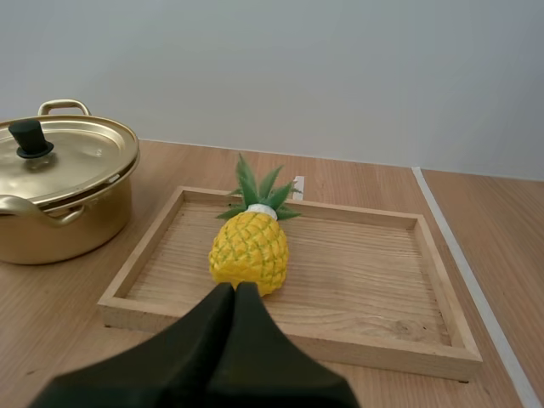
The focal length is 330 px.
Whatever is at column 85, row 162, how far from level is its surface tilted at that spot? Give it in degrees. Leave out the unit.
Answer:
7
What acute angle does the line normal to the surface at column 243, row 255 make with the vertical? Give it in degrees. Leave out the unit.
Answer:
41
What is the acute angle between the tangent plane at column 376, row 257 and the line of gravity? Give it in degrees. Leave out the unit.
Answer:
89
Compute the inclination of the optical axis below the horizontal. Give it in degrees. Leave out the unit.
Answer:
35
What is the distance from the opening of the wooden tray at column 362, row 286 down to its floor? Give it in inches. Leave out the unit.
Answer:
0.6
